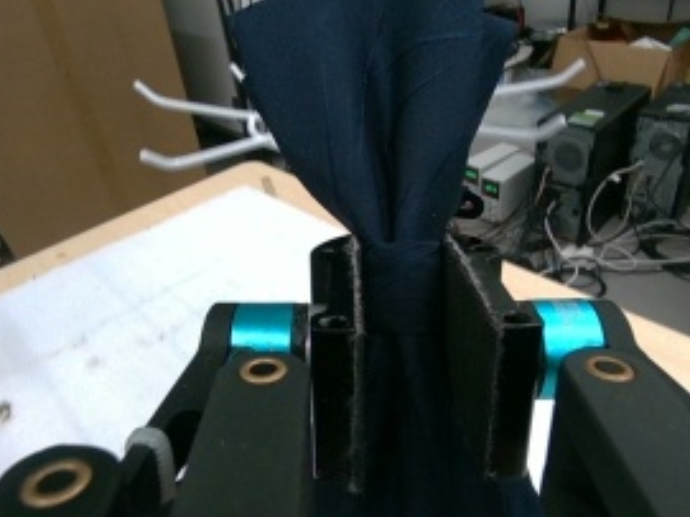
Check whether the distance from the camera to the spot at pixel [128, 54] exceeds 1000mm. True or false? True
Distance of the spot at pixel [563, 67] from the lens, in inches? 97.8in.
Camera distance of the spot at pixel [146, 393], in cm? I'd estimate 41.1cm.
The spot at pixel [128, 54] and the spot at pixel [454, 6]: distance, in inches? About 79.8in apart.
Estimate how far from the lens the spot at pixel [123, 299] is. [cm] Somewhere near 51.8cm.
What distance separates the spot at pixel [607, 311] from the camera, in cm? That's 8.5cm.
